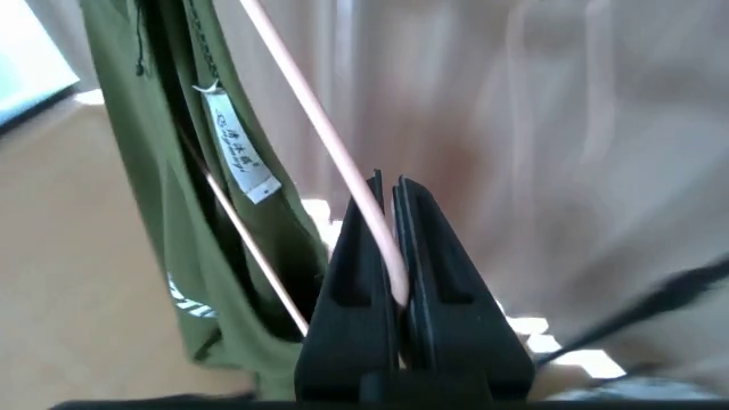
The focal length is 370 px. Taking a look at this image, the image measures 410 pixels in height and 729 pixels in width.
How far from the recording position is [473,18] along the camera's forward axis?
52.1 centimetres

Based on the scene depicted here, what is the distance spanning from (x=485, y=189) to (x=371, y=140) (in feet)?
0.86

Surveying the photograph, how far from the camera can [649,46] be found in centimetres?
45.7

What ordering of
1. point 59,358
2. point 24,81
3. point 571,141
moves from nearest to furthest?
point 571,141, point 59,358, point 24,81

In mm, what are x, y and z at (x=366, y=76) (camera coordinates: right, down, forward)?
(6, -240, 679)

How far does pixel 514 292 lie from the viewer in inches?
41.23

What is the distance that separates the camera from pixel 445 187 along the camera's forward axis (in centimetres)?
83.0

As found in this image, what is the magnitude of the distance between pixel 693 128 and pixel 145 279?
4.564 ft

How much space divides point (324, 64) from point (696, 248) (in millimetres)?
762

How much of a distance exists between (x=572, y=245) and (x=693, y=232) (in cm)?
20.3

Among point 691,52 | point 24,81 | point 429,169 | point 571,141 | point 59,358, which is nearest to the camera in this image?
point 691,52

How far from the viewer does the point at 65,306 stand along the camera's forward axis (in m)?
1.15

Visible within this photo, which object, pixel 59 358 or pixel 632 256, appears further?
pixel 59 358

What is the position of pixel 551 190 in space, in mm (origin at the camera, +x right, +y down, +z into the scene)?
(360, -33, 707)

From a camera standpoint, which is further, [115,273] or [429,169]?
[115,273]

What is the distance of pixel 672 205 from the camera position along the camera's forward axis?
61.5cm

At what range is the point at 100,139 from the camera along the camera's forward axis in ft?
4.81

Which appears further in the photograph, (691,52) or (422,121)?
(422,121)

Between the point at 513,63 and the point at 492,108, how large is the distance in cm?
9.0

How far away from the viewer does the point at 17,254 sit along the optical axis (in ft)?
4.03

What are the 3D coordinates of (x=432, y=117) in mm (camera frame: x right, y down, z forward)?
(129, -168, 693)

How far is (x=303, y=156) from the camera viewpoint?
101.9 cm

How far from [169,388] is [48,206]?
2.731ft
